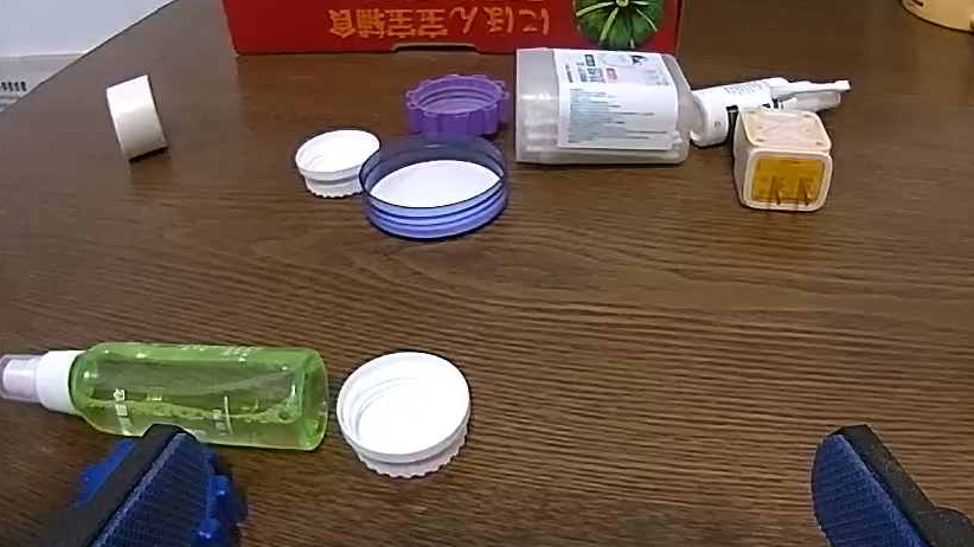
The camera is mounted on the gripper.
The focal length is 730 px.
Operator: Could you tell me the width of the white cap at 402,413? Answer in a sentence.
Robot: A gripper closing on the white cap at 402,413 needs an opening of about 4 cm.
